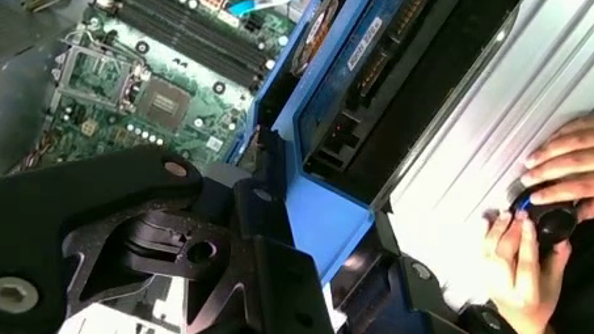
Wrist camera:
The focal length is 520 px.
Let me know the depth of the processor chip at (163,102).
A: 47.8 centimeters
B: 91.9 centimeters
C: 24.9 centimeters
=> A: 47.8 centimeters
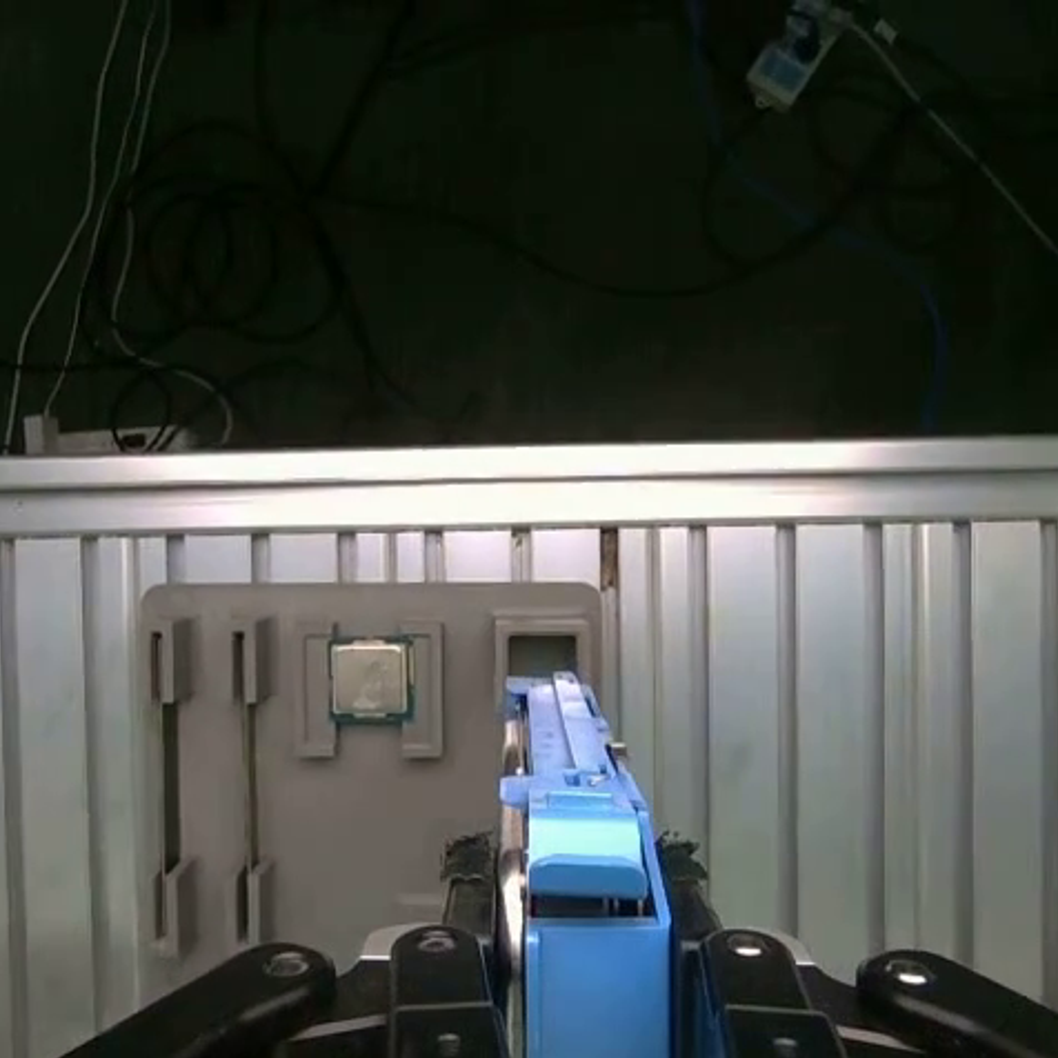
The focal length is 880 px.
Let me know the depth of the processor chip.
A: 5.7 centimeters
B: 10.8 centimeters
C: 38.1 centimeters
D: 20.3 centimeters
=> C: 38.1 centimeters
